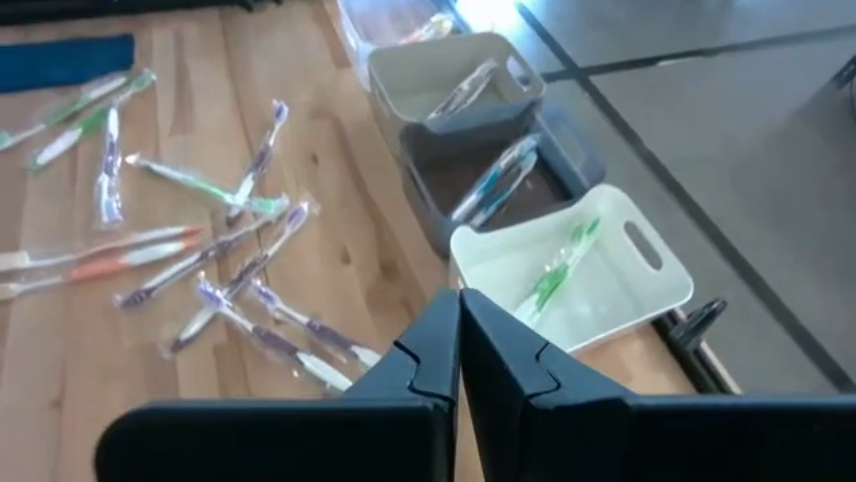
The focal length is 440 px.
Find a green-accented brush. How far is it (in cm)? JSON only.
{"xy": [87, 126], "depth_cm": 52.2}
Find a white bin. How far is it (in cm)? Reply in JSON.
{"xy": [622, 288], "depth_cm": 46.4}
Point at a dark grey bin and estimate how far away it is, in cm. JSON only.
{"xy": [438, 178], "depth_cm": 53.1}
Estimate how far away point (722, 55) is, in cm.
223.2
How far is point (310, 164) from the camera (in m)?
0.527
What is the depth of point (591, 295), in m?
0.460
